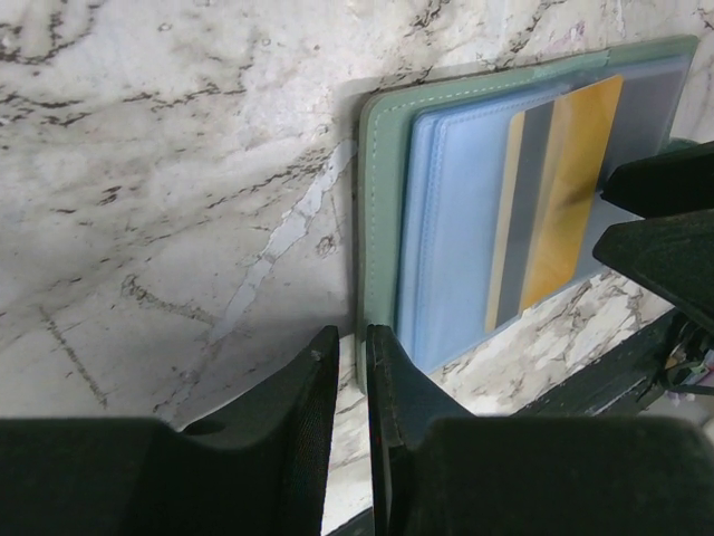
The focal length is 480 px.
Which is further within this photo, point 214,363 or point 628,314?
point 628,314

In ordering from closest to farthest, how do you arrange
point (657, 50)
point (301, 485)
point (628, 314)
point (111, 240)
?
point (301, 485)
point (111, 240)
point (657, 50)
point (628, 314)

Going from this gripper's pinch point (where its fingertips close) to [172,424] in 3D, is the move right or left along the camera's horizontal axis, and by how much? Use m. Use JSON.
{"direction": "left", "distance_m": 0.049}

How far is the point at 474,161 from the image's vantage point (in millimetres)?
134

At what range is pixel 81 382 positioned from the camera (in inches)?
4.43

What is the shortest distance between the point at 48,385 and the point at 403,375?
0.079 m

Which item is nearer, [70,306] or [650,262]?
[70,306]

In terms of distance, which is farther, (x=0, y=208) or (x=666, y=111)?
(x=666, y=111)

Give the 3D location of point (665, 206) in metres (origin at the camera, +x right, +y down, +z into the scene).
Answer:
(0.117, -0.023, 0.177)

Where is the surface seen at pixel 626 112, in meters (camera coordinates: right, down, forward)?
(0.096, -0.056, 0.168)

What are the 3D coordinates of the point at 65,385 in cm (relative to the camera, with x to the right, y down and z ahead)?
(-6.6, 2.7, 11.1)

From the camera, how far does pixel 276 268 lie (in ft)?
0.419

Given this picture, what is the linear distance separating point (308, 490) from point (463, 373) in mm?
139

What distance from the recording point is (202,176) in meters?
0.106

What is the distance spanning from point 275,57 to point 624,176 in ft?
0.461

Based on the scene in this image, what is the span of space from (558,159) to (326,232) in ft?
0.273

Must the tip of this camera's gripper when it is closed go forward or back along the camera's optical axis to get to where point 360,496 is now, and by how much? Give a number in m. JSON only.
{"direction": "forward", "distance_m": 0.063}

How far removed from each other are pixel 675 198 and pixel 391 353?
0.134m

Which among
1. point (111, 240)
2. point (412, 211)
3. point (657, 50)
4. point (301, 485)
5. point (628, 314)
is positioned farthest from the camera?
point (628, 314)

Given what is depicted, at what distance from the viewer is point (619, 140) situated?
17.4 centimetres

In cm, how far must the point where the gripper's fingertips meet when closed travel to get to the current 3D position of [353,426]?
5.2

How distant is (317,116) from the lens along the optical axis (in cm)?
11.4

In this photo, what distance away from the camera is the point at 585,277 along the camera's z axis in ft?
0.698

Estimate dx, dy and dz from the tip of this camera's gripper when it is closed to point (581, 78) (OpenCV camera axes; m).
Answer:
(0.072, -0.080, 0.000)

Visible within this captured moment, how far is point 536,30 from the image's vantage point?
0.454ft

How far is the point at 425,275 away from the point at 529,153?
0.161 ft

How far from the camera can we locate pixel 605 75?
0.155 metres
